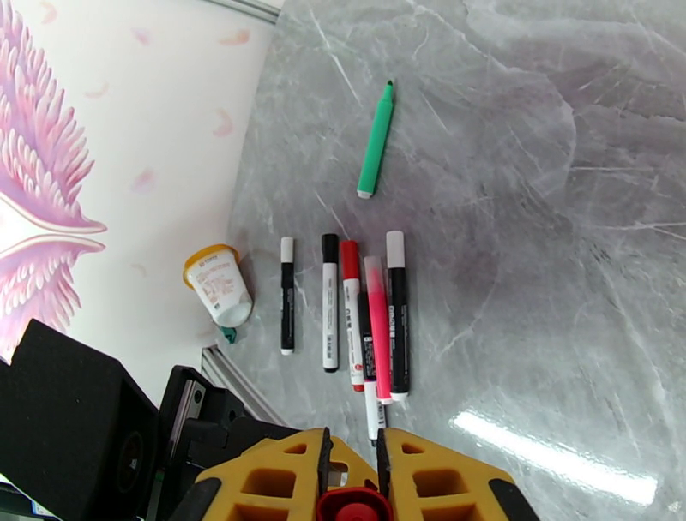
Input: To come in line with the gripper, should the green pen near (377, 137) be moved right or left in this photo?
Output: Left
Input: Along the camera's depth axis, is the red cap near (352, 507) closer or farther than the green pen near (377, 137)?
Output: Closer
